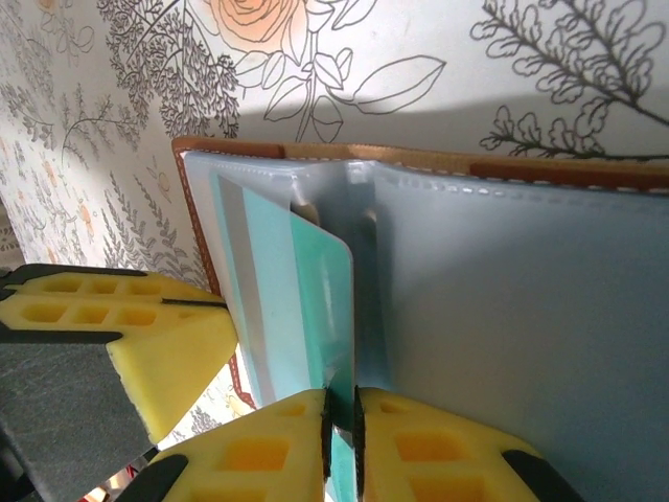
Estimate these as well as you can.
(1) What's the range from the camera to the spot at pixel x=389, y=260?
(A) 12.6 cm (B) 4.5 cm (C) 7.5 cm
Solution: C
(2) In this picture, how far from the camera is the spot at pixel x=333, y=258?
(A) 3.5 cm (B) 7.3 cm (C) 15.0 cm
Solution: B
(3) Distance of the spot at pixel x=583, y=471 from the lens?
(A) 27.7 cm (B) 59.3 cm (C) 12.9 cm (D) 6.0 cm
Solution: D
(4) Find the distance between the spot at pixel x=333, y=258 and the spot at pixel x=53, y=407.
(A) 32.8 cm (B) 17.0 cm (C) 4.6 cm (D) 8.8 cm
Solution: D
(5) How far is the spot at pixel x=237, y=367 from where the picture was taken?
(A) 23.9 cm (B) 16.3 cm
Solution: B
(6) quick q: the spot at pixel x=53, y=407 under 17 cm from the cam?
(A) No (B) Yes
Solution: B
